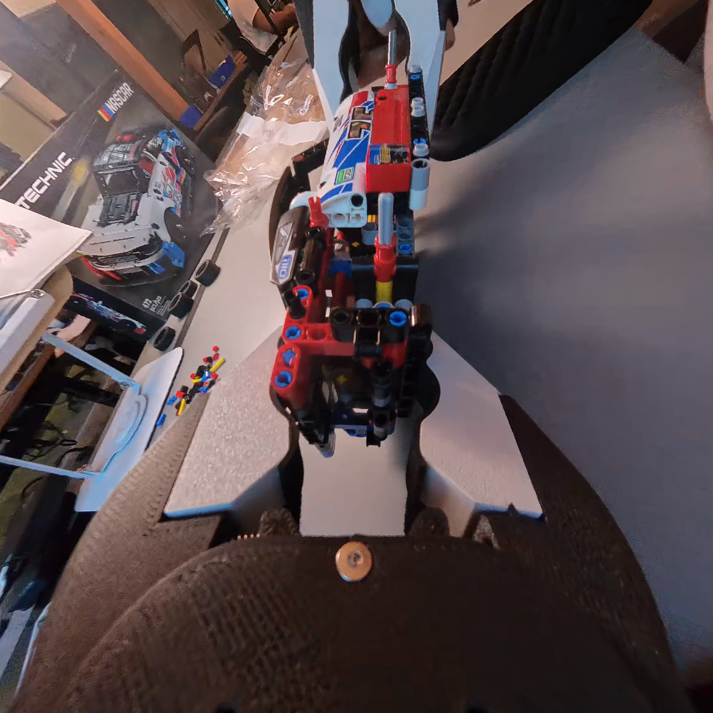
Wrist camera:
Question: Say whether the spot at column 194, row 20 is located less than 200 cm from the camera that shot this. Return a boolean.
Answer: False

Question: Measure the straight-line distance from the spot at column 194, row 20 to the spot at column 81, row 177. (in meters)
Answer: I'd say 6.277 m.

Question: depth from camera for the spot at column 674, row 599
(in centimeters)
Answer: Somewhere near 9.8 cm.

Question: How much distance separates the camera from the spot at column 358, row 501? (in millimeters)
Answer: Maybe 178 mm.

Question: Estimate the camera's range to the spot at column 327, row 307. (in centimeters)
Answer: Estimated at 11.8 cm.

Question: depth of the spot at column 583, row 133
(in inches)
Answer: Roughly 8.1 in.

